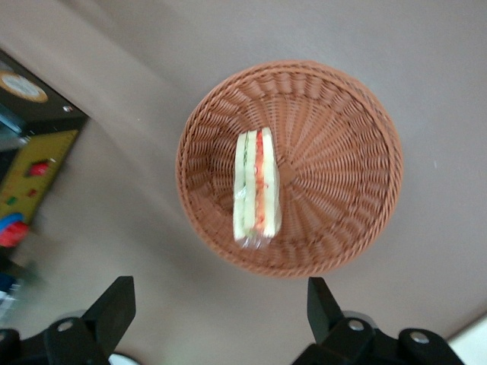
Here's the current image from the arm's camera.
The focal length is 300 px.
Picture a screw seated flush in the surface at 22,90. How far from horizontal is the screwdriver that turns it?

1 deg.

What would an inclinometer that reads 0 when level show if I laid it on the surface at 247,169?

47 deg.

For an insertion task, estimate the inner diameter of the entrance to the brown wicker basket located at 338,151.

0.272 metres.

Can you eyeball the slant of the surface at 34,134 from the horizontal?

89 deg.

